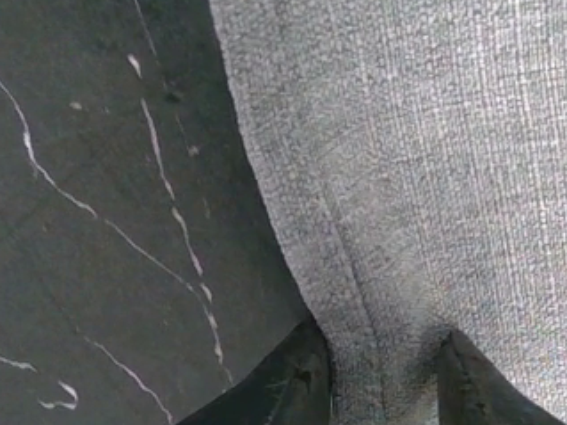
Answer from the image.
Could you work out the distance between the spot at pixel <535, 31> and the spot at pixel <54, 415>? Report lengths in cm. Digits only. 12.3
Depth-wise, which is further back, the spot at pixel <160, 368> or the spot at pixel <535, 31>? spot at pixel <160, 368>
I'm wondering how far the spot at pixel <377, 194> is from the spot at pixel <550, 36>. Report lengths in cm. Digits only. 3.8
